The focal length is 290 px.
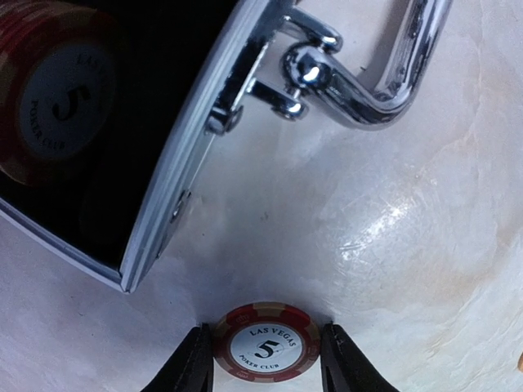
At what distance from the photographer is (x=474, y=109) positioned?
74 mm

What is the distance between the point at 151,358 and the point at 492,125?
15.6 cm

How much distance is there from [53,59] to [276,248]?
75 millimetres

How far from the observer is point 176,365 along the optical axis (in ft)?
0.22

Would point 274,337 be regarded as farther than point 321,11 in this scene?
Yes

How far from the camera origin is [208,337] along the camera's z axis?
9.0 centimetres

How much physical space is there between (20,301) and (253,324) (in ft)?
0.36

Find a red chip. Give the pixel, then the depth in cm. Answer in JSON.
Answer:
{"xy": [267, 350], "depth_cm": 9.1}

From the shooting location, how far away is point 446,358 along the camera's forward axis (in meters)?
0.10

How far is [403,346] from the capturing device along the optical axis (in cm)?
9.8

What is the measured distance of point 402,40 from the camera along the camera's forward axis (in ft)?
0.21

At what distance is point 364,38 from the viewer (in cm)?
6.9

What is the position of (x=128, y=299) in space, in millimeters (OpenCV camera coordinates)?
(-48, 37, 91)

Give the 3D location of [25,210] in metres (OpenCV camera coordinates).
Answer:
(-0.053, 0.003, 0.049)

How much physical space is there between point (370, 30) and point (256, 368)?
11.7 cm

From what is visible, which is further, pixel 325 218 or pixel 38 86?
pixel 325 218

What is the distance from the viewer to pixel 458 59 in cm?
7.0

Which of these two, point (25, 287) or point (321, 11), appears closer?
point (321, 11)
